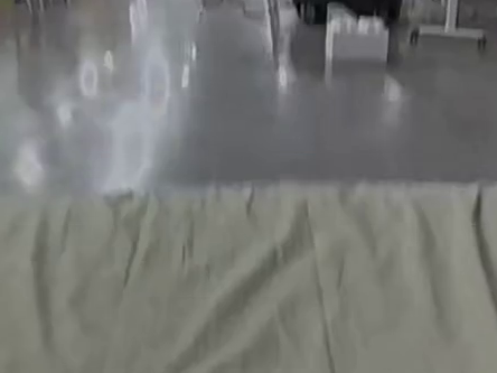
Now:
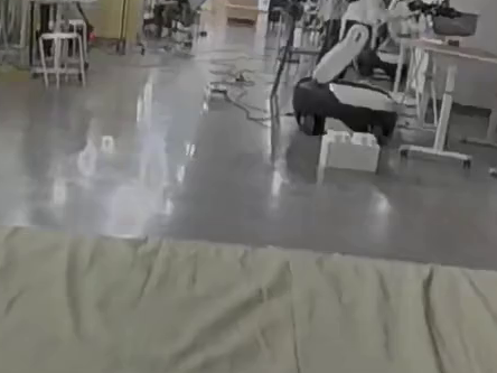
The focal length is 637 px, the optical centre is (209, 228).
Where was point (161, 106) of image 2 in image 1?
[155, 12]
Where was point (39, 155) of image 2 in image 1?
[35, 82]
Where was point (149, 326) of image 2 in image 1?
[136, 324]
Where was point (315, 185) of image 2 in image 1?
[323, 80]
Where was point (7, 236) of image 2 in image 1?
out of view
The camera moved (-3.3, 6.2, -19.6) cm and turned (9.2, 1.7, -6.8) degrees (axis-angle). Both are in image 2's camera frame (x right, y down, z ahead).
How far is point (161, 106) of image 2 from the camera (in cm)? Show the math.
In image 1: (155, 12)
Lens distortion: too large to triangulate
Depth: about 478.2 cm
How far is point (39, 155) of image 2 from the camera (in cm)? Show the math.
In image 1: (35, 82)
Lens distortion: too large to triangulate
Depth: about 345.8 cm
